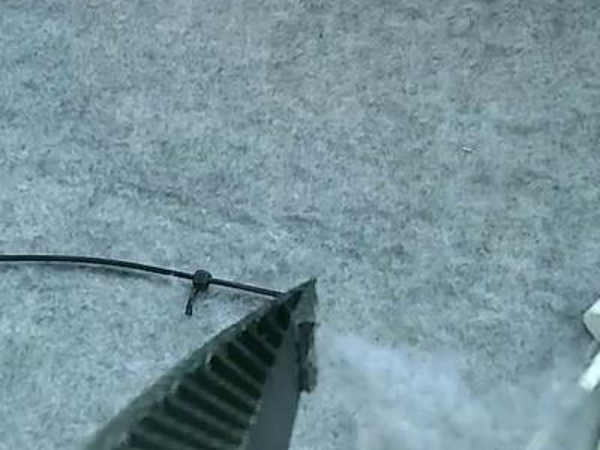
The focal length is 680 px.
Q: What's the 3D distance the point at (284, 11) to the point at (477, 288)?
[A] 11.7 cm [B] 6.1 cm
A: A
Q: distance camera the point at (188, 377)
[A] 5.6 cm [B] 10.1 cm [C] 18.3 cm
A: B
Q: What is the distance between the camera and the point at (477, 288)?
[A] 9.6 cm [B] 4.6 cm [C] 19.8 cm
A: C
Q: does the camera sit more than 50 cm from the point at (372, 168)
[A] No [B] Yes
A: A
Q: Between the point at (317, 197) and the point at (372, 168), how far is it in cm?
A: 2.0 cm
